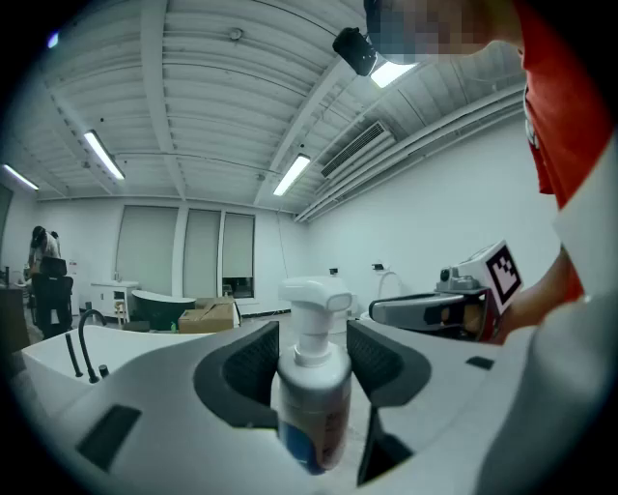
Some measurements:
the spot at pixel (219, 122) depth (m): 1.37
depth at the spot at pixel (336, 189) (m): 2.64
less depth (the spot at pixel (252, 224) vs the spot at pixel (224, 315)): spot at pixel (224, 315)
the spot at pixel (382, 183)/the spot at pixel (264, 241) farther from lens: spot at pixel (264, 241)
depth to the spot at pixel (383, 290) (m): 2.02
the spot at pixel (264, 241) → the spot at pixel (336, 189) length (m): 2.12
